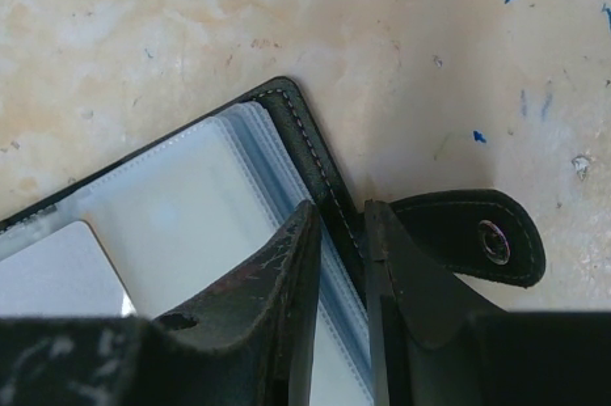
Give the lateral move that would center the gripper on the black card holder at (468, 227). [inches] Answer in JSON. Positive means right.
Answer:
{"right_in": 1.3}
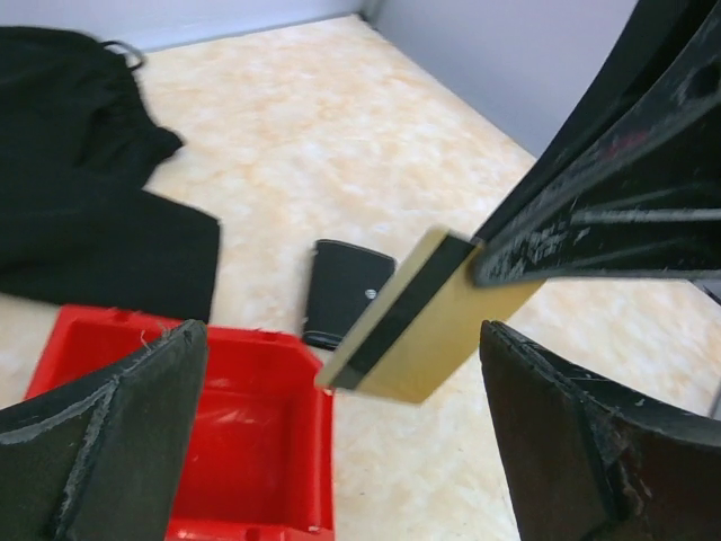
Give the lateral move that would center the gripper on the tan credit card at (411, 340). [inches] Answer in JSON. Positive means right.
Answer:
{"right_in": 1.1}
